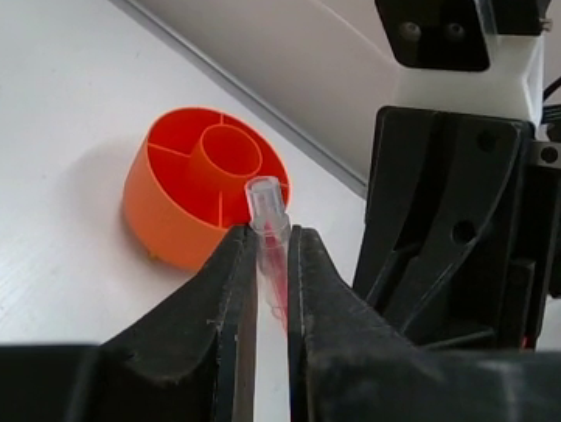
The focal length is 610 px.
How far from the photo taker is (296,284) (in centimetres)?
10.5

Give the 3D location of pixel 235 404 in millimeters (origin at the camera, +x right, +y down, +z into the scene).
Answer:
(-6, 25, 81)

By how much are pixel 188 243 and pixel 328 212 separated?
25.6cm

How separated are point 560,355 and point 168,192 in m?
0.54

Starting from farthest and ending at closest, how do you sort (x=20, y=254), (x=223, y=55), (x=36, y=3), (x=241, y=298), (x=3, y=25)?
(x=223, y=55) > (x=36, y=3) > (x=3, y=25) > (x=20, y=254) > (x=241, y=298)

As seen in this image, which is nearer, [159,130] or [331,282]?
[331,282]

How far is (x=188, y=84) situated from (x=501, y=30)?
593mm

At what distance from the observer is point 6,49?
2.162ft

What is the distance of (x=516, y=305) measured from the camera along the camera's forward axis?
8.57 inches

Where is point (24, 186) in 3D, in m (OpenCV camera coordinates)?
(-0.239, -0.024, 0.573)

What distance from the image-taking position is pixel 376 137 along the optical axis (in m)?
0.23

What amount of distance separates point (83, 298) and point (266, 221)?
0.43 metres

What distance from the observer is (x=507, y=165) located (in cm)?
20.2

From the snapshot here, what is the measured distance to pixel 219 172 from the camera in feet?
1.76

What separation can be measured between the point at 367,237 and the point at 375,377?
18.3 cm

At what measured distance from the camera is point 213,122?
61.6cm

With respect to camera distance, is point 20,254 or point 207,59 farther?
point 207,59

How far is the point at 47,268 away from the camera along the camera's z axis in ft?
1.76

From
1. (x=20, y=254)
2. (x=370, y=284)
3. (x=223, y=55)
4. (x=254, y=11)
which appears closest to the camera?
(x=370, y=284)

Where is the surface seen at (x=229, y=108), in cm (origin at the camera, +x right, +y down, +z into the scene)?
(-6.6, -13.3, 78.4)

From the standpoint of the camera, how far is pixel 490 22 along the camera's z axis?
21.5cm

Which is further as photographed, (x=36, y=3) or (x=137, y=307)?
(x=36, y=3)

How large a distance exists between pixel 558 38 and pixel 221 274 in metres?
0.69
